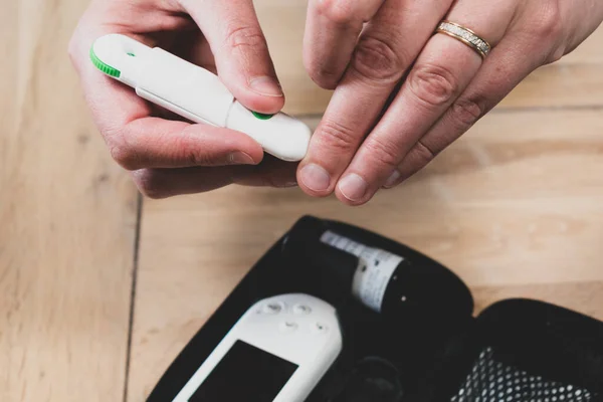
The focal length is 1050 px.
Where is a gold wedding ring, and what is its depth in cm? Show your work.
Position in the image: (464, 37)
Endpoints: (439, 23), (489, 50)
Size in pixels = √((489 - 439)² + (50 - 23)²) = 57 px
True size ≈ 2.1 cm
Distance = focal length · true size / size in pixels = 1050 · 2.1 / 57 = 38.7 cm
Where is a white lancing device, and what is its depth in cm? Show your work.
Position in the image: (195, 94)
Endpoints: (94, 44), (306, 149)
Size in pixels = √((306 - 94)² + (149 - 44)²) = 237 px
True size ≈ 9.2 cm
Distance = focal length · true size / size in pixels = 1050 · 9.2 / 237 = 40.8 cm
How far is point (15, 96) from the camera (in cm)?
57.7
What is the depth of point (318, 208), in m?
0.53
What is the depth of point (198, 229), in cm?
52.1
